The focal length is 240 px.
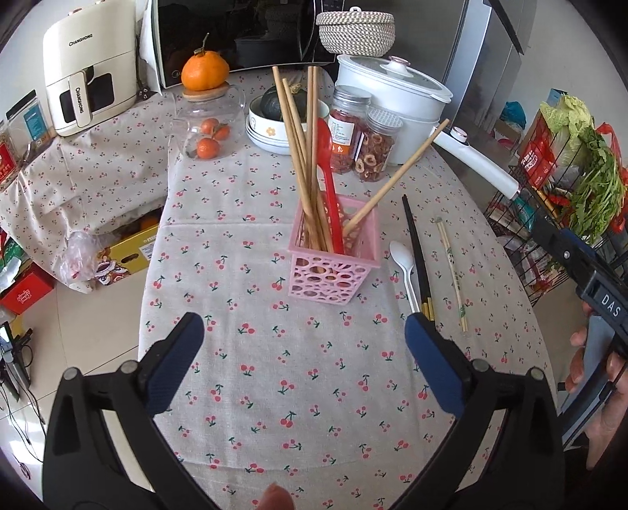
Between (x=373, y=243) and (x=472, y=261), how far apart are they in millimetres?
248

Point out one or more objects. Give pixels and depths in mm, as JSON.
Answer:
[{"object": "red spoon", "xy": [329, 184], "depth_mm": 217}, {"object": "pink perforated holder", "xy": [334, 271], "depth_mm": 210}, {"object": "squash", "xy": [275, 118], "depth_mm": 374}, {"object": "white spoon", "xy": [404, 263], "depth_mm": 296}]

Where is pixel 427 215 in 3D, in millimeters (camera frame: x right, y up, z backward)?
(211, 53, -372)

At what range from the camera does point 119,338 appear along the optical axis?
18.38 inches

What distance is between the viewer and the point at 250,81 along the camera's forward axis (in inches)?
18.93

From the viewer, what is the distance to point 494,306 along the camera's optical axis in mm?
277

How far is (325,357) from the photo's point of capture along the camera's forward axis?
231 millimetres

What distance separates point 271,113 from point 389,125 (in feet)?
0.653

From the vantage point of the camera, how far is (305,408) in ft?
0.647

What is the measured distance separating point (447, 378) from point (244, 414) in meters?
0.199

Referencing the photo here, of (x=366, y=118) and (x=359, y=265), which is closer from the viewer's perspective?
(x=359, y=265)

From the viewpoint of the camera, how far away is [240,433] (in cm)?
17.4

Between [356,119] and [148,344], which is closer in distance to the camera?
[148,344]

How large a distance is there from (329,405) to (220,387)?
0.358 ft

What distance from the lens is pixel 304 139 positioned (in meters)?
0.199

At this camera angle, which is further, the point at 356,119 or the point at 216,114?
the point at 216,114

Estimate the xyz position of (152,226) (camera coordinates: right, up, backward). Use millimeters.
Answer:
(-374, 51, -514)

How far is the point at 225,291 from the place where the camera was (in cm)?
26.4
